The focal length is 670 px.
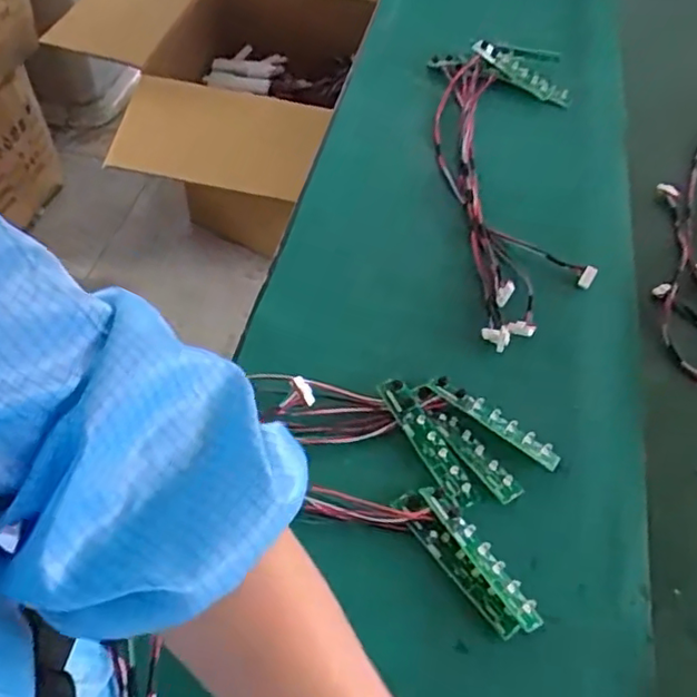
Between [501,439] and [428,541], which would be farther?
[501,439]

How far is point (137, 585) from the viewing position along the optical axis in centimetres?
22.6

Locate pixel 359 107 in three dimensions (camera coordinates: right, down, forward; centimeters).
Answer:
(1.2, -27.7, 77.4)

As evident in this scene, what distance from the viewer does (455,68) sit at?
31.99 inches

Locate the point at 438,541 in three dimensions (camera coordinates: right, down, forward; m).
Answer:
(0.065, 0.139, 0.486)

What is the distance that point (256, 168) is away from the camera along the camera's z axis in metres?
1.324

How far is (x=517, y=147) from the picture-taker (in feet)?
2.994

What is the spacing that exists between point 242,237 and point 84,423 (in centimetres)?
138.9

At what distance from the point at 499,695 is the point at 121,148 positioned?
4.313 feet

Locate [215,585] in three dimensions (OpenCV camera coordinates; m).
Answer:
(-0.047, 0.083, 0.237)

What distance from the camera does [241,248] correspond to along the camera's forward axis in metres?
1.623

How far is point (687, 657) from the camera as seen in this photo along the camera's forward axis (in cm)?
45.9

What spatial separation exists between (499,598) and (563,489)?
0.335 ft

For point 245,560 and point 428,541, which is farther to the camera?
point 428,541

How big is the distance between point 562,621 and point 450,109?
1.817 feet

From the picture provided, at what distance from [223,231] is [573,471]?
1223 millimetres

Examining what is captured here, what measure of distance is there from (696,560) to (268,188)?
1048 mm

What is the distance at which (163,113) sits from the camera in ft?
4.380

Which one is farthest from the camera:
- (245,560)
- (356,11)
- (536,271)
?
(356,11)

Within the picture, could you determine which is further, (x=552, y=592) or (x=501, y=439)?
(x=501, y=439)

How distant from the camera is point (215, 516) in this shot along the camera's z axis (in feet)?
0.809

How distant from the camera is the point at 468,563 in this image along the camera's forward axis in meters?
0.479

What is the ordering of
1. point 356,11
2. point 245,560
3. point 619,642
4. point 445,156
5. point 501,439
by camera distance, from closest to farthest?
point 245,560 < point 619,642 < point 501,439 < point 445,156 < point 356,11
